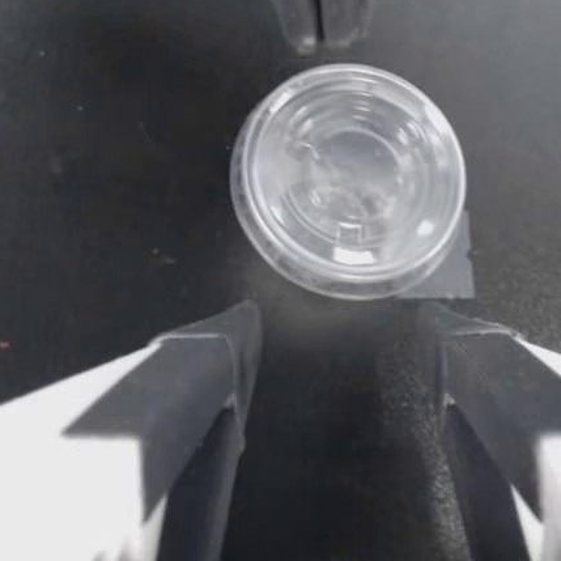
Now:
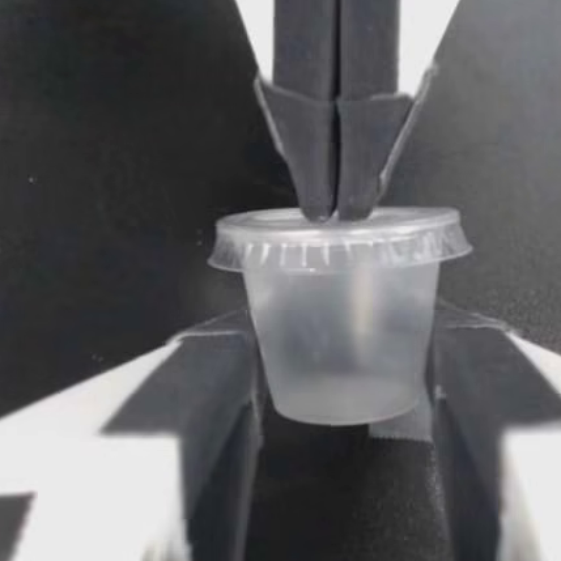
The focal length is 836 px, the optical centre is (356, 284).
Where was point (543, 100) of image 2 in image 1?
[516, 6]
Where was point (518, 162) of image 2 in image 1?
[500, 61]
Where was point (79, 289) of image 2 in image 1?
[135, 200]
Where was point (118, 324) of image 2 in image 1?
[171, 226]
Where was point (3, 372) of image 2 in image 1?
[81, 272]
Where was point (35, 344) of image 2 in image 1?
[105, 247]
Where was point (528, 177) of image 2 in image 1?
[511, 72]
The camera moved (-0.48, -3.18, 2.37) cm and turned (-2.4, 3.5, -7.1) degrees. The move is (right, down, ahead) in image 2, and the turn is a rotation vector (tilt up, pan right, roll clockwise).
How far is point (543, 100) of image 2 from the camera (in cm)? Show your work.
In image 1: (516, 6)
Lens distortion: small
Corrected for the turn = (516, 6) rotated by (2.4, -3.5, 7.1) degrees = (501, -11)
Disparity in y = -11 − 100 = -111 px
Pixels from centre = -11 − 284 = -295 px
Depth = (focal length × move down − pixels from centre × move ahead) / disparity = (836 × (-3.18) − (-295) × 2.37) / (-111) = (-2658.48 − (-699.15)) / (-111) = -1959.33 / (-111) = 17.7 cm
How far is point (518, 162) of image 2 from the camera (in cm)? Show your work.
In image 1: (500, 61)
Lens distortion: small
Corrected for the turn = (500, 61) rotated by (2.4, -3.5, 7.1) degrees = (478, 42)
Disparity in y = 42 − 162 = -120 px
Pixels from centre = 42 − 284 = -242 px
Depth = (focal length × move down − pixels from centre × move ahead) / disparity = (836 × (-3.18) − (-242) × 2.37) / (-120) = (-2658.48 − (-573.54)) / (-120) = -2084.94 / (-120) = 17.4 cm
